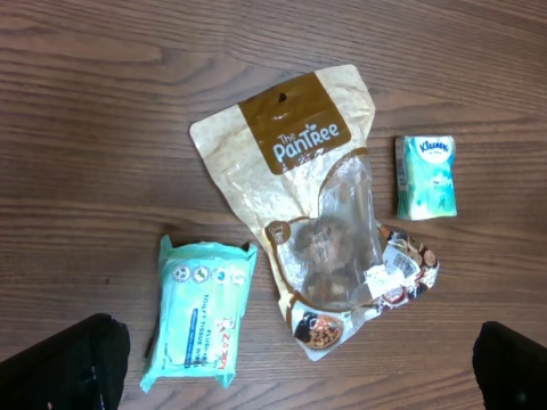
Q: If the arms must not cross, with one working from the image's left and the other from its right, which object goes to the left arm, the packet at (424,153) or the teal wipes pack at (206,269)?
A: the teal wipes pack
Q: If the packet at (424,153) were nudged slightly to the left from the camera's view, would the packet at (424,153) and the teal wipes pack end up closer together or further apart?
A: closer together
